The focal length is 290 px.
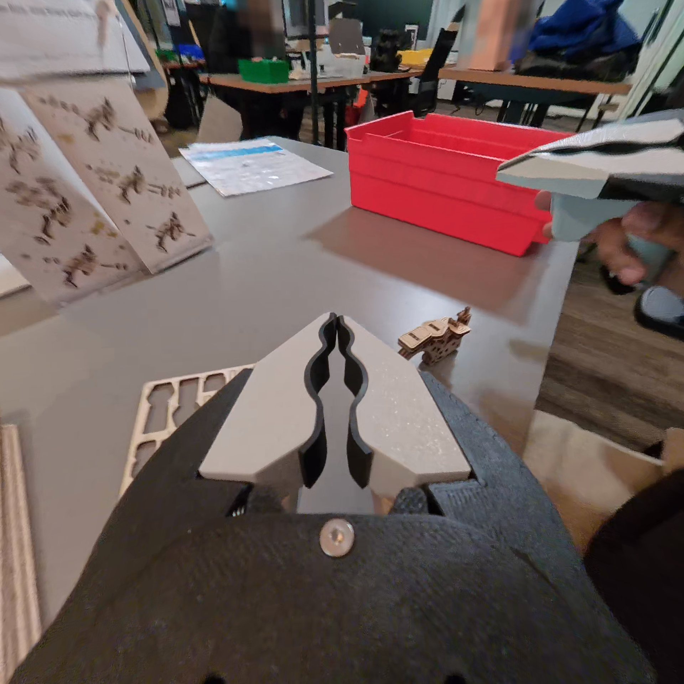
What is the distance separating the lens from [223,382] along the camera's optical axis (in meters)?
0.226

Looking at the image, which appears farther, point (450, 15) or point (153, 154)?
point (450, 15)

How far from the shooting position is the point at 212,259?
0.349 m

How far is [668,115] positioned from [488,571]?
295mm

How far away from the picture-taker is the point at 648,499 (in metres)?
0.206

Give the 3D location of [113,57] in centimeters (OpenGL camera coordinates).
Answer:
(-23.4, 29.0, -29.3)

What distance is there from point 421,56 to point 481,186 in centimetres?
422.6

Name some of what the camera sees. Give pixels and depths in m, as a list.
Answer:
- grey table (259,266): 0.342 m
- red plastic bin (444,181): 0.362 m
- small part-built wooden model (437,337): 0.217 m

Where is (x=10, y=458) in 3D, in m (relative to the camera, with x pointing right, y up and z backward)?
(-0.205, -0.072, -0.178)

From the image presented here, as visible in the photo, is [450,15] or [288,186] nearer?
[288,186]

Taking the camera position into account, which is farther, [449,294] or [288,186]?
[288,186]

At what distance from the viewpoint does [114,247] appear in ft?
0.969

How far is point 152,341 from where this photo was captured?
0.255 m

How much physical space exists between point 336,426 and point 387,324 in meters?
0.118

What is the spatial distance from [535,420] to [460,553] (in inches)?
12.74

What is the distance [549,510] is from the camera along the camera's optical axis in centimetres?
5.8

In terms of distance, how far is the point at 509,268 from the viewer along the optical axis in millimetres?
355

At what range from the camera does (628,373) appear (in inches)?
46.13
